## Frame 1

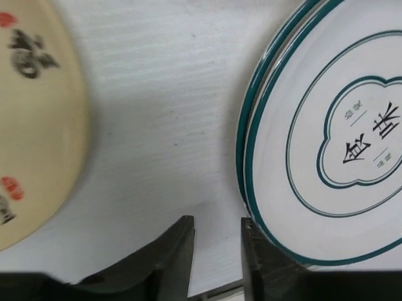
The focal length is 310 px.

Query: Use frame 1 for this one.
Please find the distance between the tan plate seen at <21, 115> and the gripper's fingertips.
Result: 10.0 cm.
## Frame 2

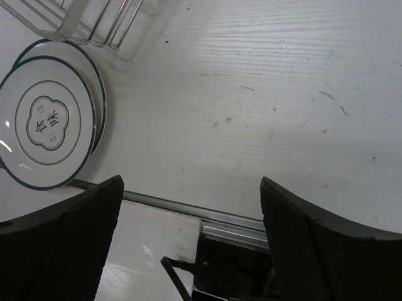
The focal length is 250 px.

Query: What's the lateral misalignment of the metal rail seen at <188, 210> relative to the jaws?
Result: Left by 0.9 cm.
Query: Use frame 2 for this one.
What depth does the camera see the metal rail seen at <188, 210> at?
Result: 30.2 cm.
